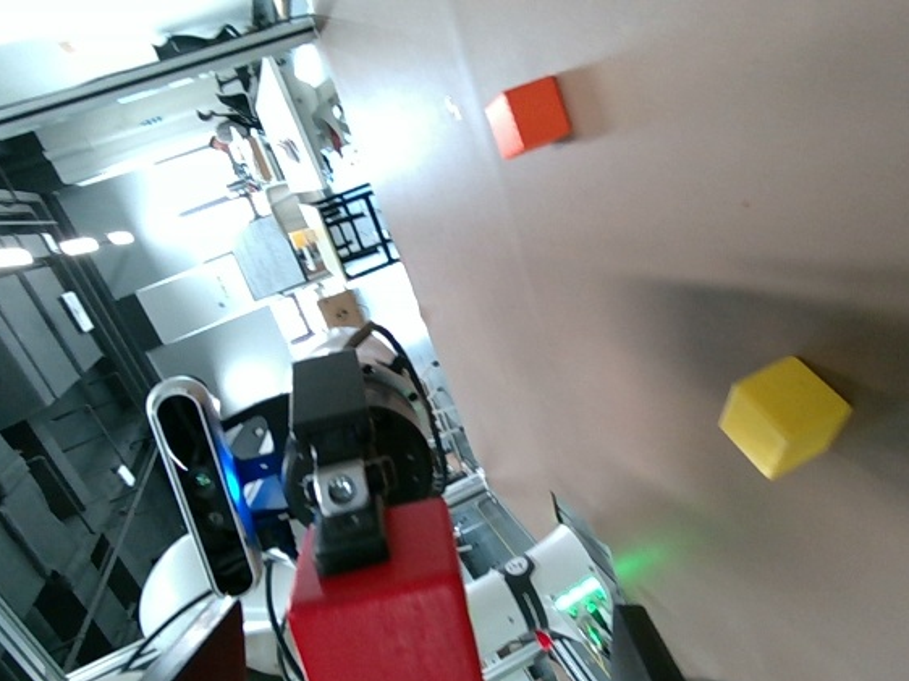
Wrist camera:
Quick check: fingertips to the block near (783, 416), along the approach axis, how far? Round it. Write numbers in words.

Twenty-one centimetres.

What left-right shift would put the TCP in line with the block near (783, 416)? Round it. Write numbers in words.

Right twenty centimetres.

